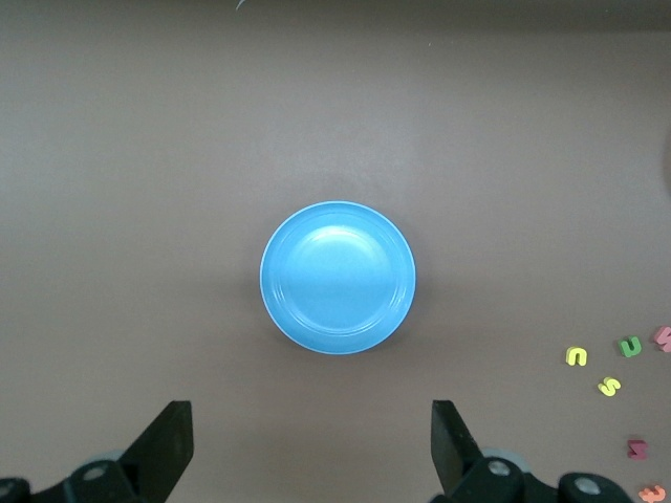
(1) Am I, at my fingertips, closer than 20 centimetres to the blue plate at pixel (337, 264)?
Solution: No
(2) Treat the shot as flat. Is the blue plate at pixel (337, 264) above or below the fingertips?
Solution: Above
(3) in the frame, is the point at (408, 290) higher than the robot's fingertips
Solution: Yes
